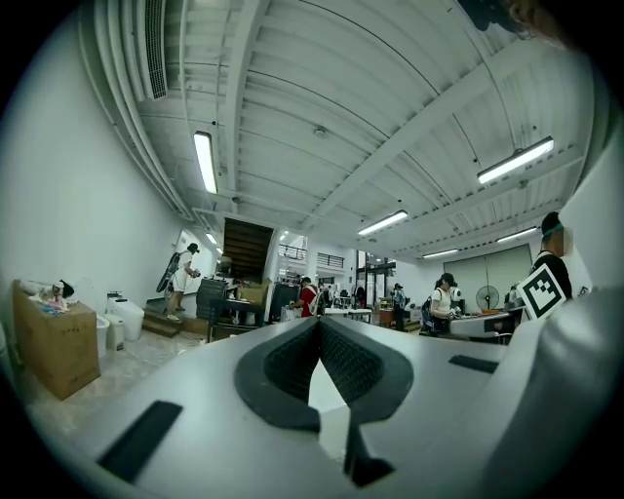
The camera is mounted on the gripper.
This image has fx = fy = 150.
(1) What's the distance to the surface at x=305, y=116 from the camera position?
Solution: 119.0 centimetres
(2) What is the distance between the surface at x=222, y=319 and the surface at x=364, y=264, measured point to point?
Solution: 474.9 centimetres
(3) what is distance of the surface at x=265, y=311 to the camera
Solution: 301.3 centimetres
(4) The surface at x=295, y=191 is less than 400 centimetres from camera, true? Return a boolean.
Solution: True
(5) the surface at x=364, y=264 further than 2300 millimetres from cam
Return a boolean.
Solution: True
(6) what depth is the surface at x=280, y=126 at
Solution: 130.8 centimetres
